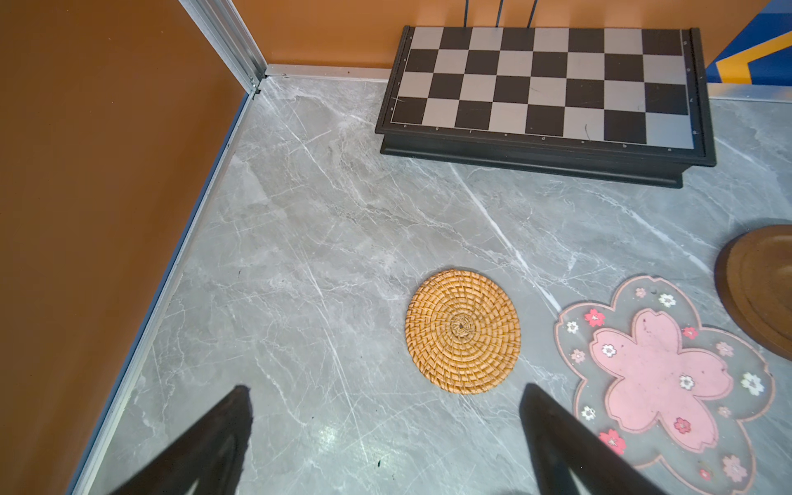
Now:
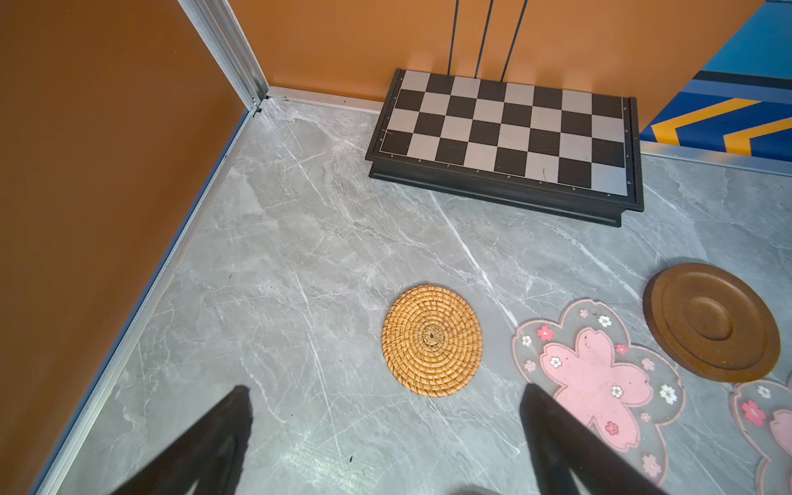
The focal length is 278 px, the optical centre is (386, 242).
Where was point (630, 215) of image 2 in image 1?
[694, 172]
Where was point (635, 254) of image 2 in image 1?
[702, 219]
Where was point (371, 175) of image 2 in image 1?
[383, 150]
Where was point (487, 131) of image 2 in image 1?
[515, 87]
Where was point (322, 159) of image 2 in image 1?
[328, 137]
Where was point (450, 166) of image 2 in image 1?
[473, 132]
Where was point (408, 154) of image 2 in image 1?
[424, 122]
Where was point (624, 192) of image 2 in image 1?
[689, 144]
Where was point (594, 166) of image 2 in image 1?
[649, 116]
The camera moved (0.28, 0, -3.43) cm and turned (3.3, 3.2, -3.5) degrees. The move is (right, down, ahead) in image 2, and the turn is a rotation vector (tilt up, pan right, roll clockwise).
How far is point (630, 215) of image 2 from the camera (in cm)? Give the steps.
Same point in image 1: (694, 172)
Lens distortion: small
With the camera's turn undone = (694, 172) rotated by (-3.3, -3.2, 3.5) degrees = (661, 209)
Shift in x = 661 - 630 = 31 px
Pixels from centre = 661 - 386 = 275 px
Depth = (focal length × move right - pixels from centre × move ahead) / shift = (278 × 0.28 - 275 × (-3.43)) / 31 = (77.84 - (-943.25)) / 31 = 1021.09 / 31 = 32.9 cm
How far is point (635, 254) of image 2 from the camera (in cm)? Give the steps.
Same point in image 1: (702, 219)
Lens distortion: small
With the camera's turn undone = (702, 219) rotated by (-3.3, -3.2, 3.5) degrees = (668, 254)
Shift in x = 668 - 635 = 33 px
Pixels from centre = 668 - 386 = 282 px
Depth = (focal length × move right - pixels from centre × move ahead) / shift = (278 × 0.28 - 282 × (-3.43)) / 33 = (77.84 - (-967.26)) / 33 = 1045.1 / 33 = 31.7 cm
